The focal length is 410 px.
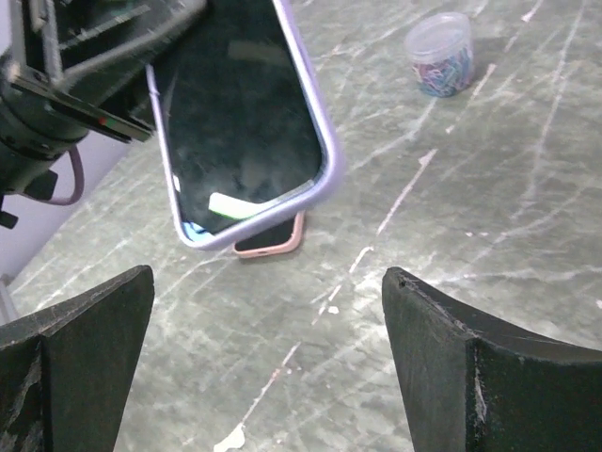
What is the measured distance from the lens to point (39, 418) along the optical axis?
0.08 m

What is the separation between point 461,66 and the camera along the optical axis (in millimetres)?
387

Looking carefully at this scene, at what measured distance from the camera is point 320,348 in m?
0.32

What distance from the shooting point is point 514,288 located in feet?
0.93

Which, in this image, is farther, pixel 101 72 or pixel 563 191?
pixel 563 191

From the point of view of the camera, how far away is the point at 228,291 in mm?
403

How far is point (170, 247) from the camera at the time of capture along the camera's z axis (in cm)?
48.4

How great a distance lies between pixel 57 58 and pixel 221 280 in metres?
0.27

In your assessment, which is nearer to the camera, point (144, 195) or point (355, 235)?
point (355, 235)

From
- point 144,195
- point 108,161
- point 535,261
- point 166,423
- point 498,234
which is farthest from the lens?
point 108,161

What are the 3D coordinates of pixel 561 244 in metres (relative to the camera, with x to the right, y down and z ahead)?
(0.178, 0.013, 0.286)

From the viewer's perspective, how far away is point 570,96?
0.35 meters

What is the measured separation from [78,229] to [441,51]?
0.55 m

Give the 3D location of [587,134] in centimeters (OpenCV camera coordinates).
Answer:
(22.1, -7.1, 32.2)

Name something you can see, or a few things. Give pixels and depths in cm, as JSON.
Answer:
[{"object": "dark screen", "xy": [240, 122], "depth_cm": 15.7}]

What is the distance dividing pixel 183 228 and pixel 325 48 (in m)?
0.48

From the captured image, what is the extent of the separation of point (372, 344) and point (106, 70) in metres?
0.25

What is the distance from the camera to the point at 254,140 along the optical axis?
15.2 cm
